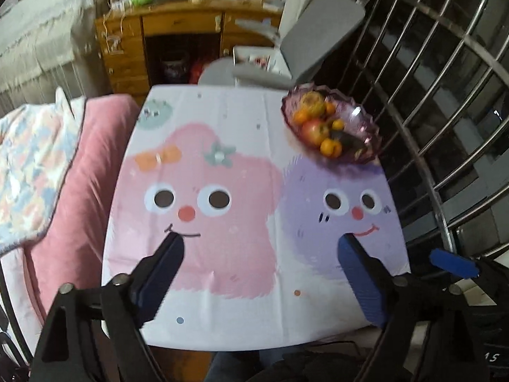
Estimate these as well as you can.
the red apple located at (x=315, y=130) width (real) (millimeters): 61
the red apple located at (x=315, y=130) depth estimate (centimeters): 47.1
